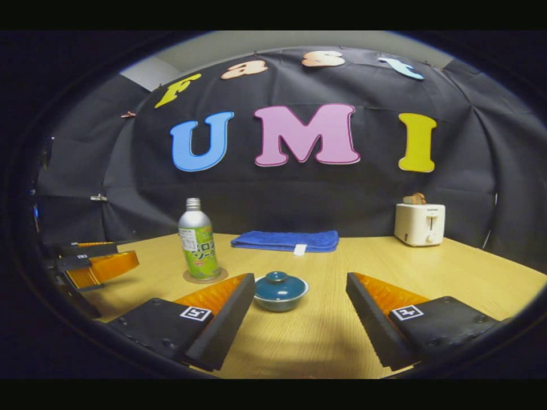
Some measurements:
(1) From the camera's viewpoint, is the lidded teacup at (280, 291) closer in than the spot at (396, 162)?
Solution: yes
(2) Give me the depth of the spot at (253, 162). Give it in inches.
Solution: about 24.8 inches
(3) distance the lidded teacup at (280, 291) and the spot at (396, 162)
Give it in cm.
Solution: about 62.1 centimeters
